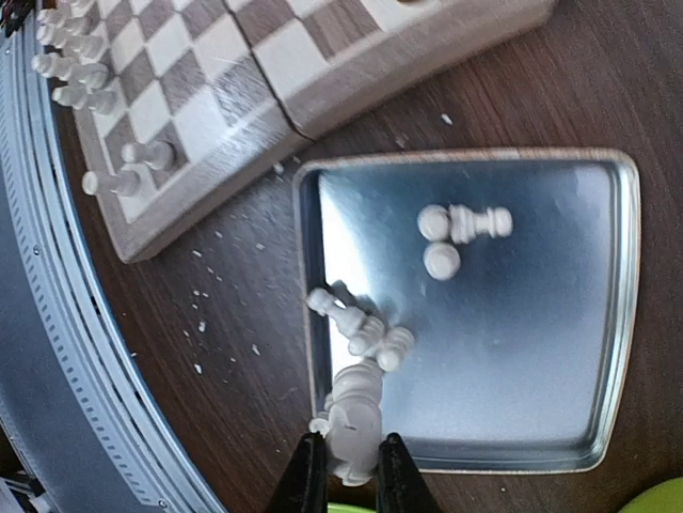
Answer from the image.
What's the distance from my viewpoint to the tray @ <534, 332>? 6.5 inches
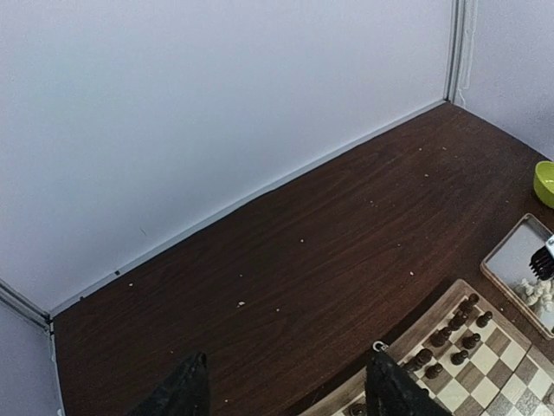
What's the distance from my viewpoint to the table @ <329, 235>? 18.3 inches
